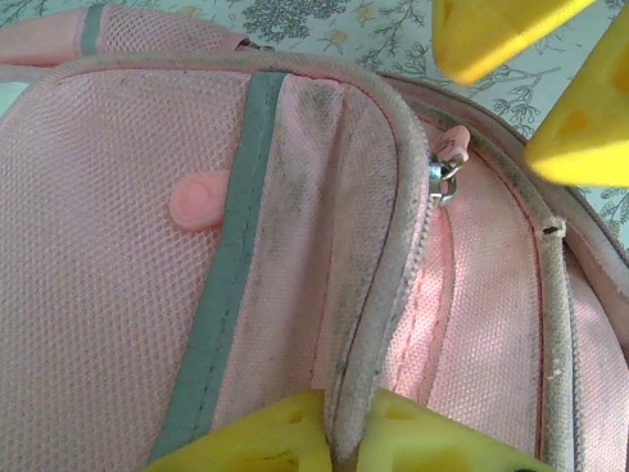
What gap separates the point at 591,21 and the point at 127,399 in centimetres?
33.2

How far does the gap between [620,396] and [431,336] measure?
0.155 feet

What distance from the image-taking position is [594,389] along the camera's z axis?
0.340 feet

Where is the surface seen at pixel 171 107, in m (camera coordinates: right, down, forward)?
(-0.037, -0.034, 0.131)

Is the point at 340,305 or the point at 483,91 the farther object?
the point at 483,91

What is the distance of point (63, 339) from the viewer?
11.5 centimetres

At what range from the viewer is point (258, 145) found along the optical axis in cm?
11.4

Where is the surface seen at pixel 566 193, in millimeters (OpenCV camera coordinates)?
(61, -10, 117)

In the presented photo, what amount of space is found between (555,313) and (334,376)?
0.053m

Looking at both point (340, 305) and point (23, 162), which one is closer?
point (340, 305)

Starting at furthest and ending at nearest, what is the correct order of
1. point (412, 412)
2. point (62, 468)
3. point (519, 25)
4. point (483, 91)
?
1. point (483, 91)
2. point (519, 25)
3. point (62, 468)
4. point (412, 412)

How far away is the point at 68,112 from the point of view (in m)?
0.142

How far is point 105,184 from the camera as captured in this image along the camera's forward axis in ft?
0.422

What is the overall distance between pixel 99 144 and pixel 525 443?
12.3cm

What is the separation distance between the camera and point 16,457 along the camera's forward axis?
0.348ft

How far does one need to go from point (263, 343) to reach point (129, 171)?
59 mm

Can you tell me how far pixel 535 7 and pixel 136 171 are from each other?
11.0 centimetres

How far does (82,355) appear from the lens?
11.2 centimetres

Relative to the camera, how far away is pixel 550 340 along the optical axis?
9.9 cm

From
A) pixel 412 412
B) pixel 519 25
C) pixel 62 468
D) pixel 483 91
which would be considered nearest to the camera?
pixel 412 412

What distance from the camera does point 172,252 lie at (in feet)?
0.378

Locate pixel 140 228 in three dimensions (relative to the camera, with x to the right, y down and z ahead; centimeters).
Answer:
(-4.1, -0.2, 12.0)

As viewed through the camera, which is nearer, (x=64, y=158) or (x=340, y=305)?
(x=340, y=305)
